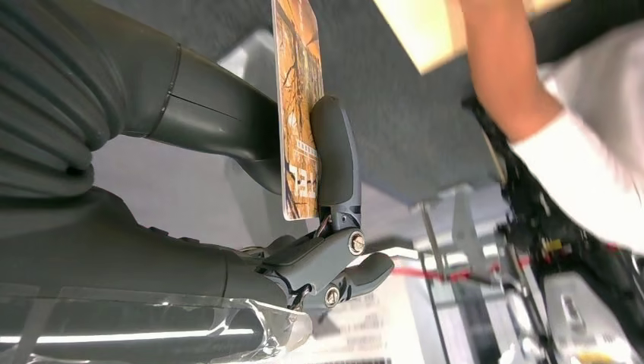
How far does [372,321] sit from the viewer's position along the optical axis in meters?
4.406

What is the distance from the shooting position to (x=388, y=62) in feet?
4.930

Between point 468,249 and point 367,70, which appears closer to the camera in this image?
point 367,70

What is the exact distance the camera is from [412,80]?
1.631 meters

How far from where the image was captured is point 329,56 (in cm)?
143.6

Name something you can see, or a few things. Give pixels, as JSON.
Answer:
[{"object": "ID card", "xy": [298, 114]}]

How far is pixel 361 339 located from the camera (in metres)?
4.367

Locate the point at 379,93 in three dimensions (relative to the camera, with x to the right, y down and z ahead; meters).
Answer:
(0.305, -0.487, 1.708)

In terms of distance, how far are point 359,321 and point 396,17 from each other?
4.594 meters

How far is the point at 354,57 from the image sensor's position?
1.456m

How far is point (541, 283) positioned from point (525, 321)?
21.6 centimetres

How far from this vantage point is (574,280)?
4.204 feet

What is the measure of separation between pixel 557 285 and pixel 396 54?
46.80 inches

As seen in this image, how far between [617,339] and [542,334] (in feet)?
0.958

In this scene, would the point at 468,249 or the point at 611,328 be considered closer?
the point at 611,328

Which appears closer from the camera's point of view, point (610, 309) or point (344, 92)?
point (610, 309)

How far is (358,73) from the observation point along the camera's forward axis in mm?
1556

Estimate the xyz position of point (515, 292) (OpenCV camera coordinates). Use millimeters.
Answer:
(914, 499, 1525)
